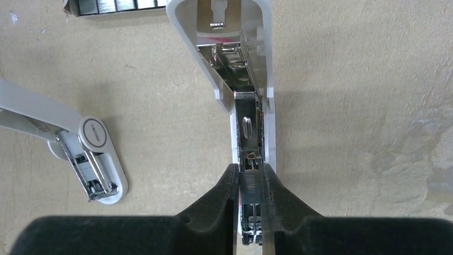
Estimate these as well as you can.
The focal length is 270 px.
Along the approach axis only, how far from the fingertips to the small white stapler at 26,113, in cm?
1.8 centimetres
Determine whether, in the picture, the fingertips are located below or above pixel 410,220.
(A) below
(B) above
(B) above
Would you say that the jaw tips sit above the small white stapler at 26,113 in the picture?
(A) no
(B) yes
(A) no
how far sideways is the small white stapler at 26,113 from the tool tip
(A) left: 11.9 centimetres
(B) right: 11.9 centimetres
(A) left: 11.9 centimetres
